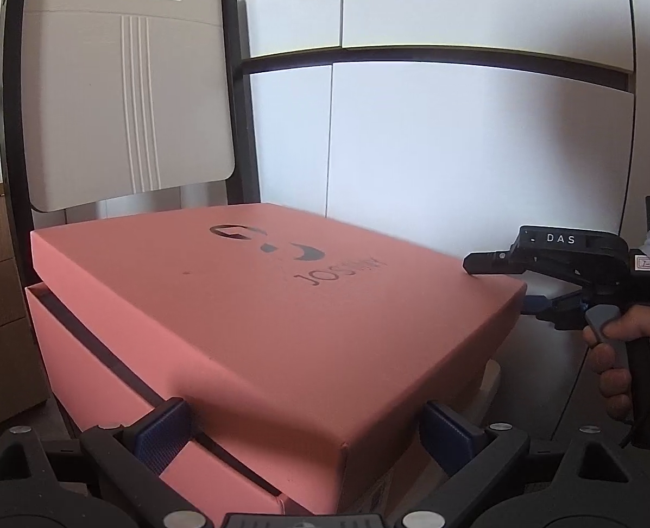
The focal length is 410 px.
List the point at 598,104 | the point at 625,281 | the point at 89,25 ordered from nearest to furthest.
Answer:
the point at 625,281 < the point at 598,104 < the point at 89,25

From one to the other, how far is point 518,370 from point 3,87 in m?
0.64

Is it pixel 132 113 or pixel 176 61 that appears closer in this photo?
pixel 132 113

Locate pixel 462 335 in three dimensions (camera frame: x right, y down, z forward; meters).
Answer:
(0.066, 0.033, 0.183)

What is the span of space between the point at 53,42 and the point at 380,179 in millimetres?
410

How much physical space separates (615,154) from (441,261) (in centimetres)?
22.2

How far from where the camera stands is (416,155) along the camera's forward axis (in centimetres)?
44.0

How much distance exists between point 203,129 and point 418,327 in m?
0.43

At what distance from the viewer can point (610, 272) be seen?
24.3 centimetres

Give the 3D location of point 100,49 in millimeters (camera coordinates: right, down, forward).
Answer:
(-248, -253, 364)

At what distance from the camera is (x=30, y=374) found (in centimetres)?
75.4

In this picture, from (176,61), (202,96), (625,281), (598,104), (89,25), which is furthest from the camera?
(202,96)

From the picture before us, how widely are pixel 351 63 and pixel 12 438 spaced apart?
491 mm

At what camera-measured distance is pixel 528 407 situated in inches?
16.85

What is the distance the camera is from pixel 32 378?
76.1 centimetres

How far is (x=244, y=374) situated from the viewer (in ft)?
0.41

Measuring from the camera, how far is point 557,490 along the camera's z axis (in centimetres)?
6.0

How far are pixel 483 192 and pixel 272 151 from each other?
297 millimetres

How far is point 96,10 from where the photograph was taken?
34.9 cm

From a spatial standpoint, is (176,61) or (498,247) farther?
(176,61)

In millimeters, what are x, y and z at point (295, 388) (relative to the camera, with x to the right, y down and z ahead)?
(-9, 38, 121)

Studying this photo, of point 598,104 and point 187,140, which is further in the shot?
point 187,140

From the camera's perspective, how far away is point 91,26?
1.144 feet
